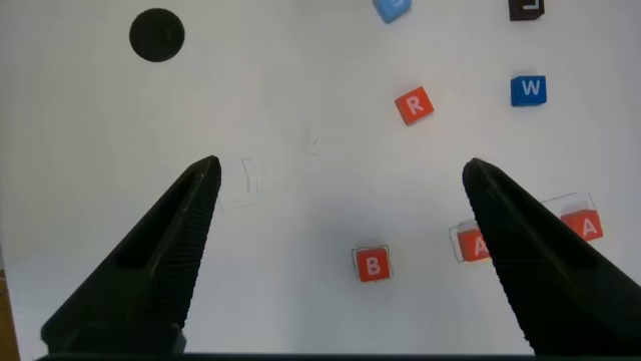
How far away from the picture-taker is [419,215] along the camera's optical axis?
34.9 centimetres

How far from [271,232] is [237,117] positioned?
0.416 feet

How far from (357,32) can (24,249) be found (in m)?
0.421

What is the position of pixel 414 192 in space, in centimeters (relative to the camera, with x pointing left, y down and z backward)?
(-10.7, 1.3, -34.9)

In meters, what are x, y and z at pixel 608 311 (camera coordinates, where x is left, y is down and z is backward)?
(-0.060, 0.027, -0.065)

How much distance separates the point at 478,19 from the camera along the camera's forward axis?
35.6 centimetres

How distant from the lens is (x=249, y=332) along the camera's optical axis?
1.109 feet

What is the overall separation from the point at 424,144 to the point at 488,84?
0.099 metres

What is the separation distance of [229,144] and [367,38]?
0.188 m

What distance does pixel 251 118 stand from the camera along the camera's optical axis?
1.134ft

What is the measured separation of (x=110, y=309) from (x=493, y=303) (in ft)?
1.258

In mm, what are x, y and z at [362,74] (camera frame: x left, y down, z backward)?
(-52, -114, -351)

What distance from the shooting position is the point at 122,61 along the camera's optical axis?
34.4 centimetres

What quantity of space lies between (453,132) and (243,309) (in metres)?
0.294

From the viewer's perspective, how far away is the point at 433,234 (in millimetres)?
348

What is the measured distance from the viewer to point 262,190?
0.344 metres

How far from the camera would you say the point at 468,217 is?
35.0cm

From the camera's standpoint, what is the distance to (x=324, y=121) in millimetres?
348
